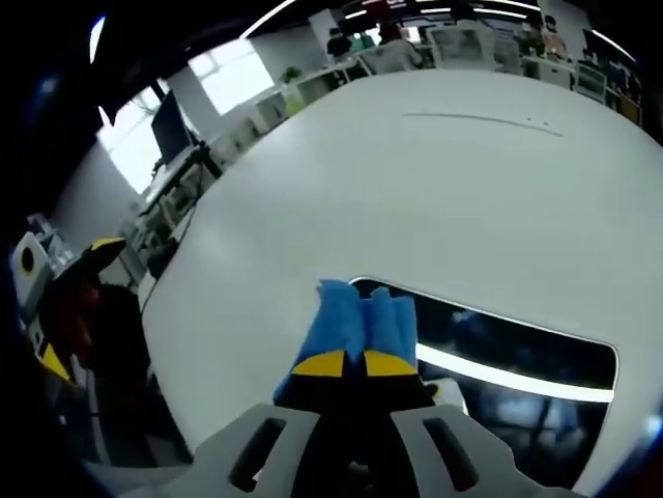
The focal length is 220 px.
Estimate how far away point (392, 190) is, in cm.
21.7
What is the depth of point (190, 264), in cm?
29.3
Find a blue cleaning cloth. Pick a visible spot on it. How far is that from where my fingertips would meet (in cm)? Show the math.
Where the fingertips would meet: at (361, 343), depth ≈ 12.8 cm
Blue cleaning cloth: at (353, 324), depth ≈ 11.2 cm
Ahead = object depth − fingertip depth = 11.2 − 12.8 = -1.6 cm
Right of the fingertips ≈ -0.6 cm
Down from the fingertips ≈ -1.8 cm
Straight-line distance = √(ahead² + right² + down²) = √((-1.6)² + (-0.6)² + (-1.8)²) = 2.5 cm
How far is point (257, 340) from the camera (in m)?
0.17
